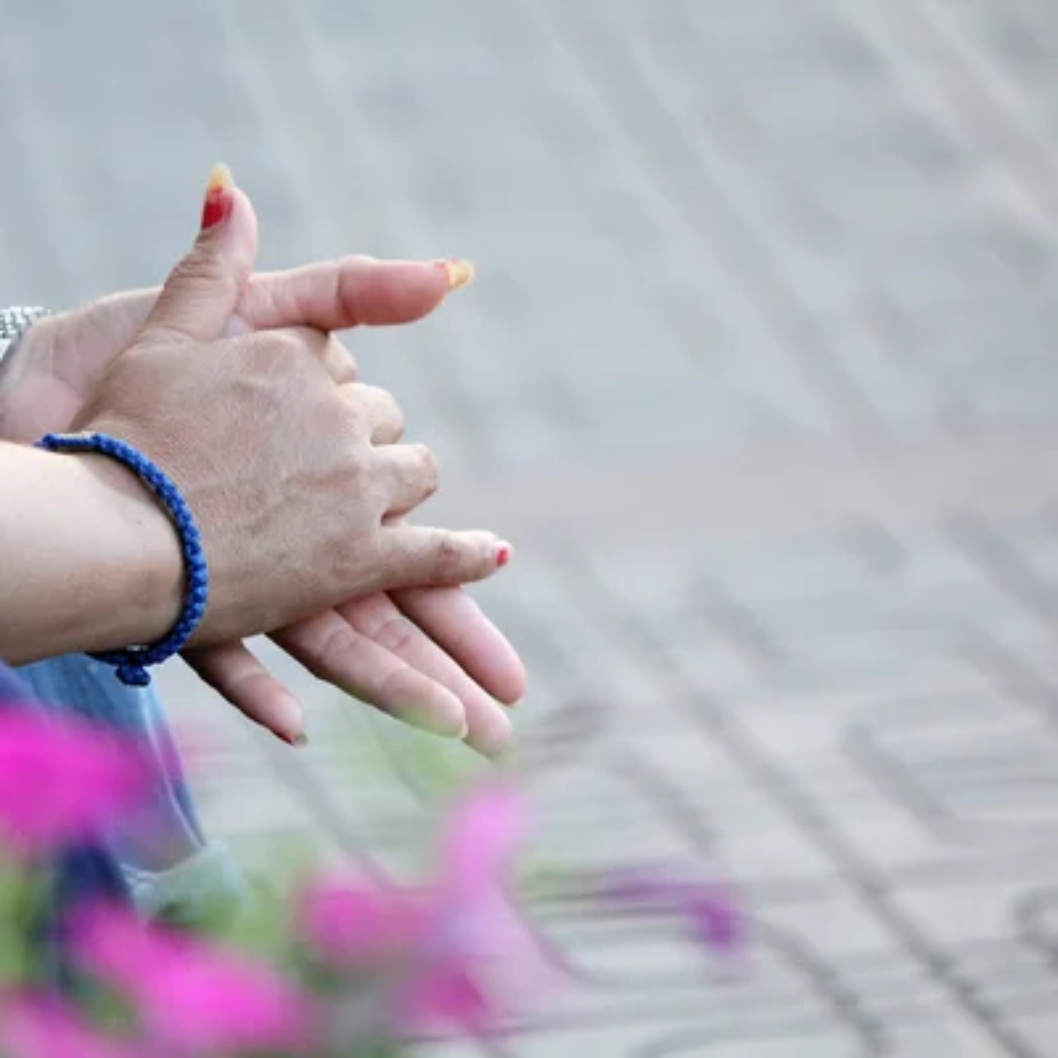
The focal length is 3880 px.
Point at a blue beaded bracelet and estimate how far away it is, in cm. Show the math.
Pixel: (191, 554)
Edge pixels: (120, 440), (173, 654)
Span in pixels = sqrt((173 - 120)^2 + (654 - 440)^2) = 220 px
True span: about 6.0 cm
Distance = focal length * true span / span in pixels = 3880 * 6.0 / 220 = 105.8 cm
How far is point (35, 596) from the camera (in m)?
0.988
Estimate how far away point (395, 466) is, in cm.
111.9
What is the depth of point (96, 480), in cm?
102.6
